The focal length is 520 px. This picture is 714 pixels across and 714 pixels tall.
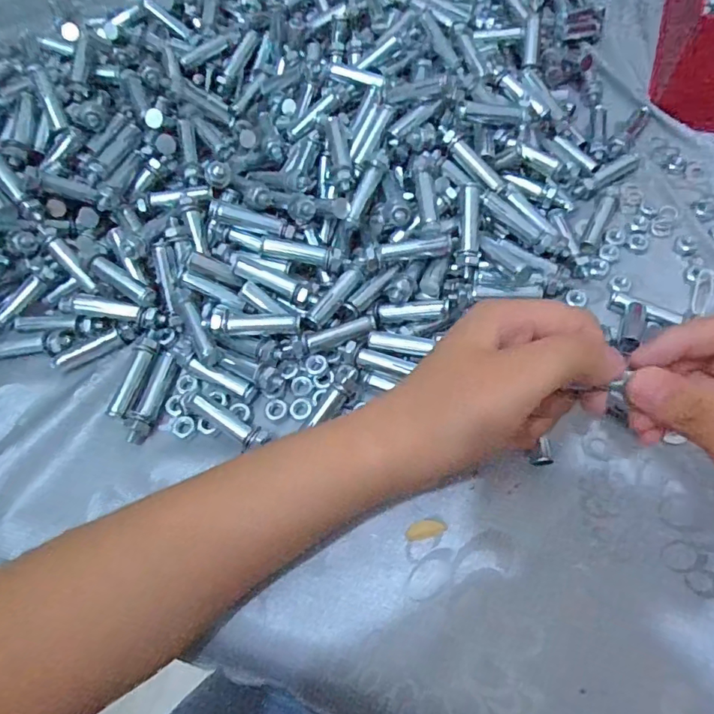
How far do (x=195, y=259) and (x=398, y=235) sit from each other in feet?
0.410

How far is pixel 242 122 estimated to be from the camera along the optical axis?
39.2cm

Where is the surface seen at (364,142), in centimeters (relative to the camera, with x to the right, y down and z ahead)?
(0.5, -14.1, 34.0)

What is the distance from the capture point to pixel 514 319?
217 millimetres

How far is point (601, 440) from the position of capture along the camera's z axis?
283 mm

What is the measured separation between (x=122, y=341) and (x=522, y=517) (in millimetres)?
253

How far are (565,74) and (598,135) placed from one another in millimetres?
62

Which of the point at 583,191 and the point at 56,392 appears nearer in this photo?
the point at 56,392

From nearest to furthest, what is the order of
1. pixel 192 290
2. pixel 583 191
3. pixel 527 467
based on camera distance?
pixel 527 467
pixel 192 290
pixel 583 191

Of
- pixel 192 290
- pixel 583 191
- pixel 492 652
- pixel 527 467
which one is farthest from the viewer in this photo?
pixel 583 191

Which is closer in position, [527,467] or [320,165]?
[527,467]

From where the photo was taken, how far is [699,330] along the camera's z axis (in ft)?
0.653

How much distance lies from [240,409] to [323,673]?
14.0 cm

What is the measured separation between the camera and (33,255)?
1.078 ft

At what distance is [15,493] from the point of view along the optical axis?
27.9cm

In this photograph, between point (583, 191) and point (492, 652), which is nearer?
point (492, 652)

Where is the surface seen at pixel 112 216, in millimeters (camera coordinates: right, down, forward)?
(-157, -90, 333)

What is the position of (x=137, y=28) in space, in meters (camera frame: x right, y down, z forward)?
(-0.171, -0.256, 0.404)

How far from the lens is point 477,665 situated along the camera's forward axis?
9.51 inches

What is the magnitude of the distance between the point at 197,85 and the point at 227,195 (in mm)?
119

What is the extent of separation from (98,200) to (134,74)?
114 millimetres

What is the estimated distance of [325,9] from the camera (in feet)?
1.341

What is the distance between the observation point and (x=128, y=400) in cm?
29.8
